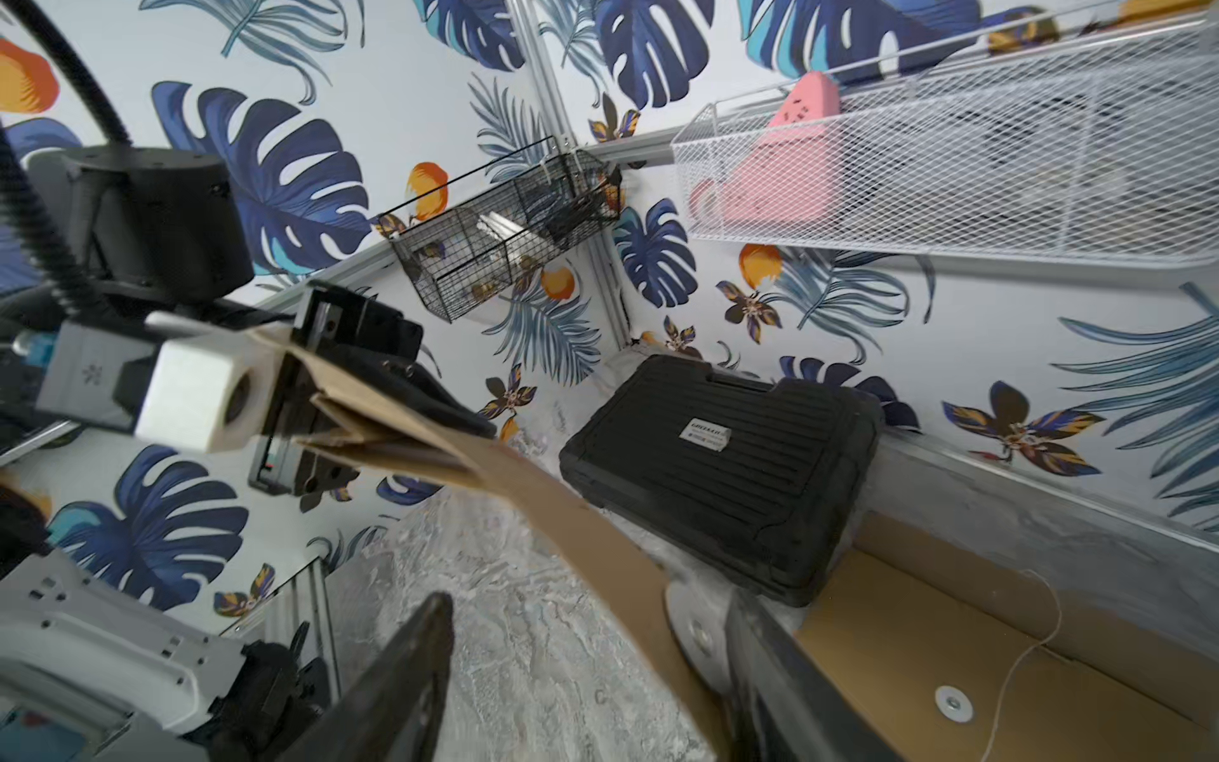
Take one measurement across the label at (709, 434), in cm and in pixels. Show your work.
True size ≈ 6.1 cm
Edge pixels: (685, 426), (728, 442)
Size in the image = √((728 − 685)² + (442 − 426)²) = 46 px
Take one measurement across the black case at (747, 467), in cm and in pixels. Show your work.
True size ≈ 36.7 cm
Edge pixels: (601, 407), (854, 512)
Size in the image = √((854 − 601)² + (512 − 407)²) = 274 px
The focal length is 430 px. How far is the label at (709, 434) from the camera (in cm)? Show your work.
Depth = focal length × true size / size in the image = 430 × 6.1 / 46 = 57.0 cm
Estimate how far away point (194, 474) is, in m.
0.62
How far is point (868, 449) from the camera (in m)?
0.51
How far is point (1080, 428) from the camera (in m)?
0.44
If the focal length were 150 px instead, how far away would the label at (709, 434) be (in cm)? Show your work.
Depth = focal length × true size / size in the image = 150 × 6.1 / 46 = 19.9 cm
